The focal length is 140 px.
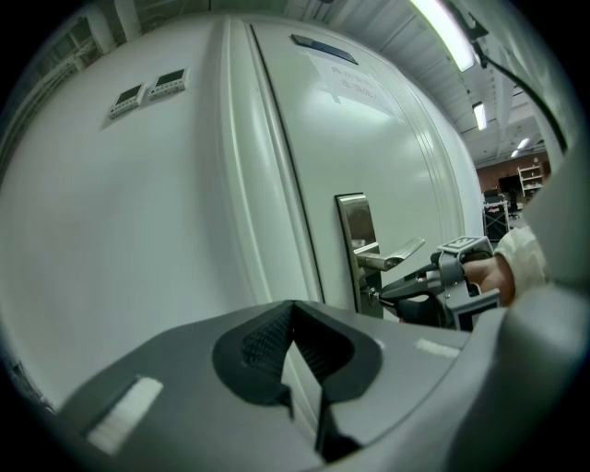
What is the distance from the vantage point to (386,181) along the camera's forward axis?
0.275m

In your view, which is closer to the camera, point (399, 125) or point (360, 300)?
point (360, 300)

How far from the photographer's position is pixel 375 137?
10.85 inches

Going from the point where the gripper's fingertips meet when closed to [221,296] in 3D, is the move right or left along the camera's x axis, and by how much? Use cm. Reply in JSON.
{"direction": "left", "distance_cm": 10.7}

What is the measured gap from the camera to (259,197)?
7.06 inches

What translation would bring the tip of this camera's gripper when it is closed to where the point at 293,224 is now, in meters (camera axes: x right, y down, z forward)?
(-0.009, -0.071, 0.094)

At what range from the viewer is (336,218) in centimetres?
22.7

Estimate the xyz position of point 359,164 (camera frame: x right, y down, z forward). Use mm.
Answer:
(134, -147, 251)

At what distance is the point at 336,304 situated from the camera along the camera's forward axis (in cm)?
22.3

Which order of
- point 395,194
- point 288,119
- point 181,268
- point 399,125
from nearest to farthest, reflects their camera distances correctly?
point 181,268
point 288,119
point 395,194
point 399,125

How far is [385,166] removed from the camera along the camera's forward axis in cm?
27.9

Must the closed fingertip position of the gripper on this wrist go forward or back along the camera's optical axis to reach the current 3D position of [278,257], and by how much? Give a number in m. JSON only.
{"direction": "forward", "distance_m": 0.077}

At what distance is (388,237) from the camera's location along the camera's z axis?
268 millimetres

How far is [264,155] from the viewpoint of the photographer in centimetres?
18.6

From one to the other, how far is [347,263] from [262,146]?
23.5cm

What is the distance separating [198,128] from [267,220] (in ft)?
0.628

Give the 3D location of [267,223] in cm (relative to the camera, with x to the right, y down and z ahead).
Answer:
(-3.5, -1.7, 18.2)

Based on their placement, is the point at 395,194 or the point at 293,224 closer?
the point at 293,224

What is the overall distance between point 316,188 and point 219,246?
0.557 ft

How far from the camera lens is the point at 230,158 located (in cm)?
16.2

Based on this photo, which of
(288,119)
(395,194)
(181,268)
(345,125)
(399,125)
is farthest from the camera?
(399,125)

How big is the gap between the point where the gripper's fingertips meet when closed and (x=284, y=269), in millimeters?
83

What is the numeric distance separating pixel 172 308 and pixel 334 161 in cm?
35.2

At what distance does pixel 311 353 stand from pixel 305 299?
12.2cm

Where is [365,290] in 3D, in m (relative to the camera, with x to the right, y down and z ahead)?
(0.132, 0.101, 0.232)

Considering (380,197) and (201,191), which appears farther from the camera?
(380,197)

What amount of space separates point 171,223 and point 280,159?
185mm
